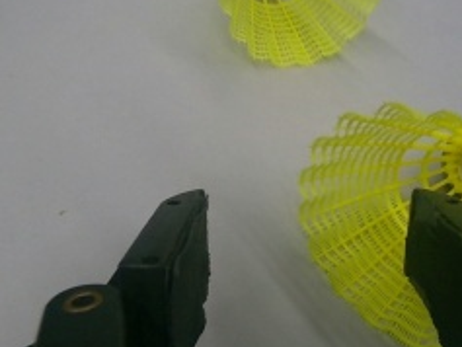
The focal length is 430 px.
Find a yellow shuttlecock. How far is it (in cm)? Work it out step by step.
Location: (297, 2)
Opposite edges: (227, 12), (369, 12)
Span in pixels = 369 - 227 = 142 px
True span ≈ 5.7 cm
Depth = focal length × true span / span in pixels = 430 × 5.7 / 142 = 17.3 cm
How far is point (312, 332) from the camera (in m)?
0.115
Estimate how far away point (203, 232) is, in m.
0.088
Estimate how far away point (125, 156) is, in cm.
13.7
